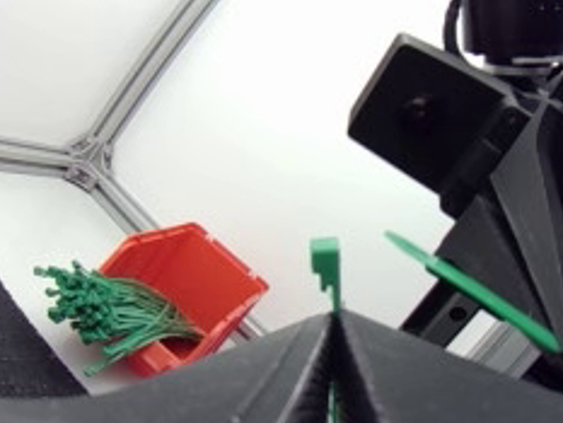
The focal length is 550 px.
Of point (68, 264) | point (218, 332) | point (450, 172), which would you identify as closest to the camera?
point (450, 172)

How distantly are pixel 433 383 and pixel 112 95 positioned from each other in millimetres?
944

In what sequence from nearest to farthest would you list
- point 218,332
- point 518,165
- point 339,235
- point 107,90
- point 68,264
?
point 518,165, point 218,332, point 68,264, point 339,235, point 107,90

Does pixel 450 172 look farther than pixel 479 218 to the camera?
Yes

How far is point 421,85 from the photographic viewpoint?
0.189m

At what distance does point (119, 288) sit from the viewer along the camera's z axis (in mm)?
563

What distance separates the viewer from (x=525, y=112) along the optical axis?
6.75 inches

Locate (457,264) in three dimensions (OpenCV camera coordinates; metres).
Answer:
(0.053, 0.017, 0.160)

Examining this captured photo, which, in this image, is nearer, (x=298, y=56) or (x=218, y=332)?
(x=218, y=332)

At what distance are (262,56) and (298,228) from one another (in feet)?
0.927

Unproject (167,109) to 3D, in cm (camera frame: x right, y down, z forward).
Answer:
(-19.7, -17.2, 91.8)

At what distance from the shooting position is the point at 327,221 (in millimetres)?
826

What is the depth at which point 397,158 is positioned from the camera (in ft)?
0.659

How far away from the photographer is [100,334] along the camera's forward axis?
48.3 cm

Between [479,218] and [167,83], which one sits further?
[167,83]

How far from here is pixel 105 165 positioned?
36.85 inches

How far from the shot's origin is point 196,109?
0.899 meters

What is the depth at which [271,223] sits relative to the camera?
0.855m

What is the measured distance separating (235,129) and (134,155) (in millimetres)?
200

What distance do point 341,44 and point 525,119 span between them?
686 mm

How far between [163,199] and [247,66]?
10.42 inches

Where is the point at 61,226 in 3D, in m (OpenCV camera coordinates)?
(-0.323, 0.024, 0.758)

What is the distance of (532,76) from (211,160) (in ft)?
2.301
